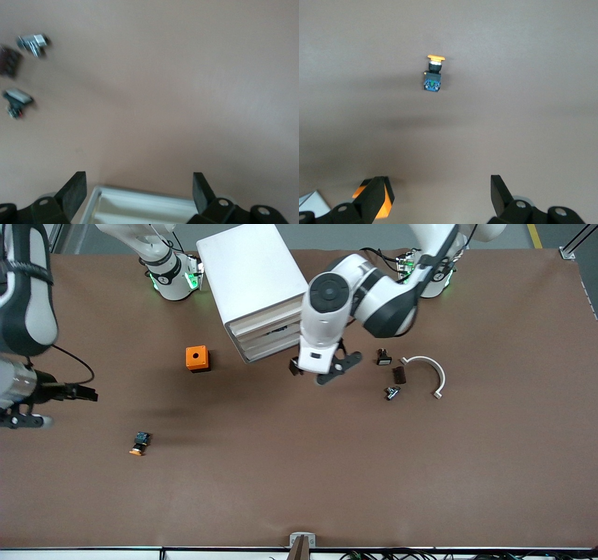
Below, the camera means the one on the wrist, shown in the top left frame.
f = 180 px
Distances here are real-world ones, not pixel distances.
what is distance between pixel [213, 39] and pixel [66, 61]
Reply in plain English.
Between pixel [213, 39] and pixel [66, 61], the distance is 32.3 centimeters.
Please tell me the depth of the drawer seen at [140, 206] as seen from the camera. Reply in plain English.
The depth at the drawer seen at [140, 206] is 45.8 centimeters.
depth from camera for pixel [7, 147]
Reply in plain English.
Relative to the camera, pixel [7, 147] sits at a depth of 45.3 centimeters.
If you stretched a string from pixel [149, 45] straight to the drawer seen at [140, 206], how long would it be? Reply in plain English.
The distance from pixel [149, 45] to the drawer seen at [140, 206] is 38.8 centimeters.
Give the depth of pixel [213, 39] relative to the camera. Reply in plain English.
Seen from the camera, pixel [213, 39] lies at a depth of 38.0 centimeters.
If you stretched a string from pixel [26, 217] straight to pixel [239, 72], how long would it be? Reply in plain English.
The straight-line distance between pixel [26, 217] and pixel [239, 72] is 42.3 centimeters.
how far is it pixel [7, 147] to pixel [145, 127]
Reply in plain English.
The distance from pixel [7, 147] to pixel [145, 127] is 35.4 centimeters.
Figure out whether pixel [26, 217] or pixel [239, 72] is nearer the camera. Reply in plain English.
Measured from the camera, the closer of pixel [239, 72] and pixel [26, 217] is pixel [26, 217].
